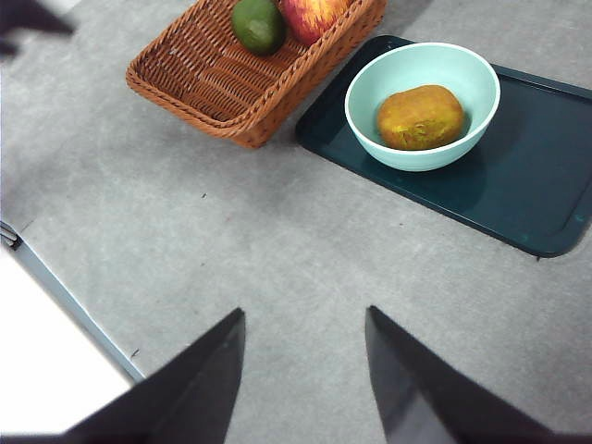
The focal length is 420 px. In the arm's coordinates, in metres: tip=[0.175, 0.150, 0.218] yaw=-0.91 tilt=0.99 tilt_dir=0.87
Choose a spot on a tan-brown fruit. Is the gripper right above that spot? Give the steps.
Tan-brown fruit: at (421, 117)
Going straight down, the gripper lands at: (387, 422)
Offset right in the picture ≈ 0.056 m
Offset up in the picture ≈ 0.216 m
Picture right, in the arm's axes = (cos(yaw), sin(yaw)) = (cos(-0.91), sin(-0.91)) = (0.614, -0.790)
Picture up, in the arm's axes = (-sin(yaw), cos(yaw)) = (0.790, 0.614)
Move = offset right × picture right + offset up × picture up = 0.056 × (0.614, -0.790) + 0.216 × (0.790, 0.614) = (0.205, 0.088) m
Goal = tip + move = (0.175, 0.150) + (0.205, 0.088) = (0.380, 0.238) m
Length of the move = √(0.205² + 0.088²) = 0.223 m
Lined up (within 0.02 m)? 0.223 ≥ 0.02, so no
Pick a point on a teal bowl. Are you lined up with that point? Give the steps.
Teal bowl: at (407, 65)
Going straight down, the gripper lands at: (387, 422)
Offset right in the picture ≈ 0.053 m
Offset up in the picture ≈ 0.282 m
Picture right, in the arm's axes = (cos(yaw), sin(yaw)) = (cos(-0.91), sin(-0.91)) = (0.614, -0.790)
Picture up, in the arm's axes = (-sin(yaw), cos(yaw)) = (0.790, 0.614)
Move = offset right × picture right + offset up × picture up = 0.053 × (0.614, -0.790) + 0.282 × (0.790, 0.614) = (0.255, 0.131) m
Goal = tip + move = (0.175, 0.150) + (0.255, 0.131) = (0.430, 0.281) m
Length of the move = √(0.255² + 0.131²) = 0.287 m
Lined up (within 0.02 m)? 0.287 ≥ 0.02, so no
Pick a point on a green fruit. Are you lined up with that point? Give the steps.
Green fruit: at (257, 24)
Going straight down, the gripper lands at: (387, 422)
Offset right in the picture ≈ -0.091 m
Offset up in the picture ≈ 0.381 m
Picture right, in the arm's axes = (cos(yaw), sin(yaw)) = (cos(-0.91), sin(-0.91)) = (0.614, -0.790)
Picture up, in the arm's axes = (-sin(yaw), cos(yaw)) = (0.790, 0.614)
Move = offset right × picture right + offset up × picture up = -0.091 × (0.614, -0.790) + 0.381 × (0.790, 0.614) = (0.245, 0.306) m
Goal = tip + move = (0.175, 0.150) + (0.245, 0.306) = (0.420, 0.456) m
Length of the move = √(0.245² + 0.306²) = 0.392 m
Lined up (within 0.02 m)? 0.392 ≥ 0.02, so no
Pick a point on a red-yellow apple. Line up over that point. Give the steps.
Red-yellow apple: at (310, 14)
Going straight down, the gripper lands at: (387, 422)
Offset right in the picture ≈ -0.031 m
Offset up in the picture ≈ 0.362 m
Picture right, in the arm's axes = (cos(yaw), sin(yaw)) = (cos(-0.91), sin(-0.91)) = (0.614, -0.790)
Picture up, in the arm's axes = (-sin(yaw), cos(yaw)) = (0.790, 0.614)
Move = offset right × picture right + offset up × picture up = -0.031 × (0.614, -0.790) + 0.362 × (0.790, 0.614) = (0.267, 0.247) m
Goal = tip + move = (0.175, 0.150) + (0.267, 0.247) = (0.442, 0.397) m
Length of the move = √(0.267² + 0.247²) = 0.364 m
Lined up before moving (within 0.02 m)? 0.364 ≥ 0.02, so no
